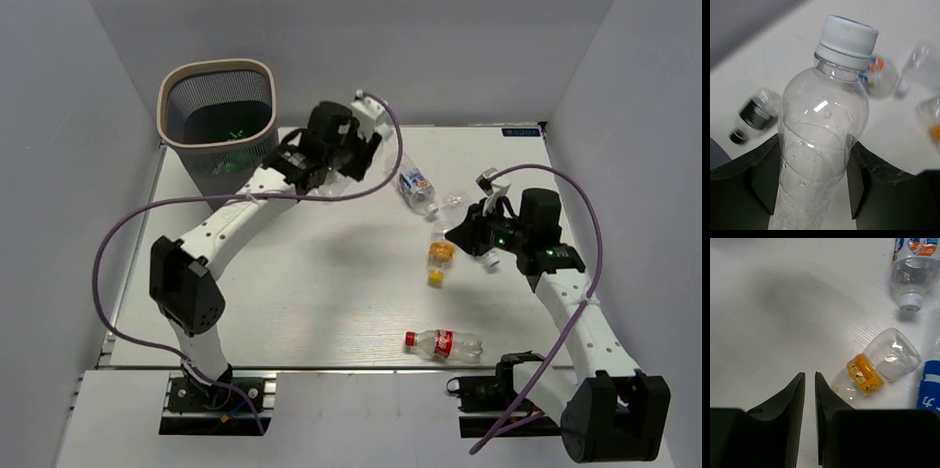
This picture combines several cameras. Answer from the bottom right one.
Can you see if the white-capped bottle near (916, 266) is left of the fingertips? Write 1 for yes and 0 for no.
=> 0
does the orange-label bottle near (877, 365) fall within 30 cm of gripper tips
Write 1 for yes and 0 for no.
=> 1
What is the depth gap between the gripper fingertips and the white-capped bottle near (916, 266), along the approach direction only? Roughly is fine.
=> The white-capped bottle near (916, 266): 17 cm.
